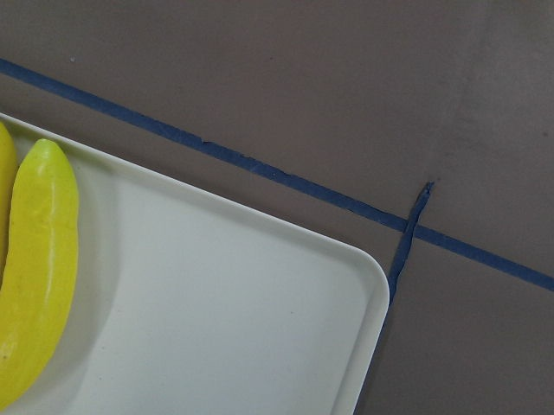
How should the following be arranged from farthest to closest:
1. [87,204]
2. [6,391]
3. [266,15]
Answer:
[266,15] → [87,204] → [6,391]

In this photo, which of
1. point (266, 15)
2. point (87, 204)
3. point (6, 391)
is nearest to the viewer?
point (6, 391)

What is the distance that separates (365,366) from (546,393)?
14.3cm

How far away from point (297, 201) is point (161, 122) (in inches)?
4.48

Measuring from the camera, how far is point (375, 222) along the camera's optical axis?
0.980 ft

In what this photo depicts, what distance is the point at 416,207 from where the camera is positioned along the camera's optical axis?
0.992ft

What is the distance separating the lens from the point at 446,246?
0.990 feet

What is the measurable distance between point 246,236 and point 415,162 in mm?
139

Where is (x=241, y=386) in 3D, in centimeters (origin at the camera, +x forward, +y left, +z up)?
(27.8, 2.5, -12.2)

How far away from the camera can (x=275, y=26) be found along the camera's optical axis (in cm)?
30.6

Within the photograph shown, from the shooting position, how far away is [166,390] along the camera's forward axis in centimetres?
27.3

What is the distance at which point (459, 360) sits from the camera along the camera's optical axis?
29.5 cm

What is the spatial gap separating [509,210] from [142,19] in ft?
1.024

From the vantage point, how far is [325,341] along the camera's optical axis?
0.935 ft

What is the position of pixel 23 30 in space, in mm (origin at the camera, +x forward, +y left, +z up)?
(289, 183, 130)

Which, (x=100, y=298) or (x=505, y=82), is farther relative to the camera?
(x=505, y=82)

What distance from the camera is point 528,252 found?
307 millimetres

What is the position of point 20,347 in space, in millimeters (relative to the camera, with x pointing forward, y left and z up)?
(240, 154, -83)

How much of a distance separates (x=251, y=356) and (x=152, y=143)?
0.545ft

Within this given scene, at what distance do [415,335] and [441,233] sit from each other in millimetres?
78

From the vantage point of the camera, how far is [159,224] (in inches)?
11.14

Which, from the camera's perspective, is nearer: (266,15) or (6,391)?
(6,391)

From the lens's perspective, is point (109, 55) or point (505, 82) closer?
point (109, 55)
